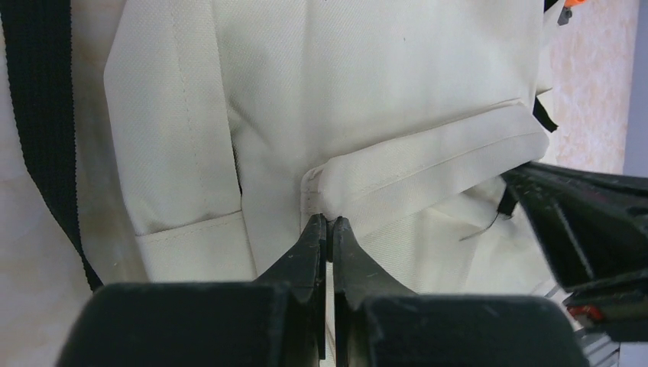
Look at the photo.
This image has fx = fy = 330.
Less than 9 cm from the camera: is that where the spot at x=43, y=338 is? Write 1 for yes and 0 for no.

0

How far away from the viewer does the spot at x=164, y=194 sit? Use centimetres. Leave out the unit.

13.7

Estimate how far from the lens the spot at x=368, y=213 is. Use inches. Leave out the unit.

6.4

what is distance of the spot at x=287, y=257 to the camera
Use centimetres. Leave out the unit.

9.5

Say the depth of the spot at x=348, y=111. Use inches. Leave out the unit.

6.9

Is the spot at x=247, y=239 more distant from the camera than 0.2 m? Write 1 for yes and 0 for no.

0

